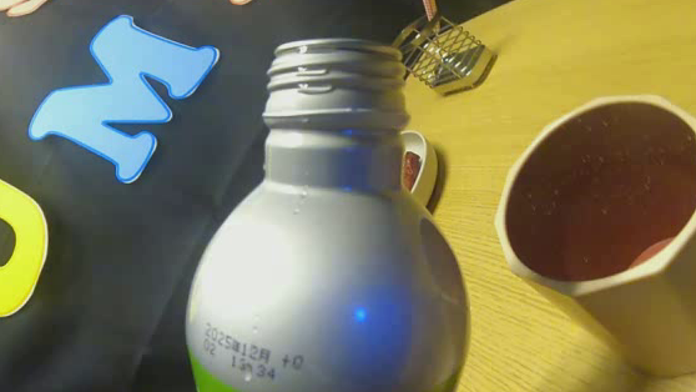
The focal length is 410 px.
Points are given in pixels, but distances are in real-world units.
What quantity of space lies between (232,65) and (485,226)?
25.77 inches

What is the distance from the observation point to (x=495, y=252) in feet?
1.023

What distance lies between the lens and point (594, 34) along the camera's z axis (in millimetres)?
375

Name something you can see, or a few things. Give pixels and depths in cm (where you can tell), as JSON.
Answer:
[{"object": "small white cup", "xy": [418, 165]}, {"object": "silver bottle", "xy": [324, 325], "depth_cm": 6.7}, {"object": "cream mug", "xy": [623, 237]}, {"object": "small wire basket", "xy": [439, 50]}]

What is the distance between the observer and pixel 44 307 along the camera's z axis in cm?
57.1

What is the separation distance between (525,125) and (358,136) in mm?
361

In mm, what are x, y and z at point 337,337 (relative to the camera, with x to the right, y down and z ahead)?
(-2, 28, 67)

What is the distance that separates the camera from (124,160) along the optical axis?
68.8cm

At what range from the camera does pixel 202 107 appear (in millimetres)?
751

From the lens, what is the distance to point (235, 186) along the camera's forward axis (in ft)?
2.456

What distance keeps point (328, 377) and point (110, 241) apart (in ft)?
2.365

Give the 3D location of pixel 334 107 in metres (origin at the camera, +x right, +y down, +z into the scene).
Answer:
(-0.002, -0.020, 0.079)

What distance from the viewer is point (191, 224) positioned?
0.707 meters

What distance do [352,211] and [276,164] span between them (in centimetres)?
2.0

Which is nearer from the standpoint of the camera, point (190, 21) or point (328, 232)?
point (328, 232)

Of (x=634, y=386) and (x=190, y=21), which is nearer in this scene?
(x=634, y=386)

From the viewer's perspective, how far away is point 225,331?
72 mm

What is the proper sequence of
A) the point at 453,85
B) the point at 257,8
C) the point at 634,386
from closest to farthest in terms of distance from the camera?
1. the point at 634,386
2. the point at 453,85
3. the point at 257,8
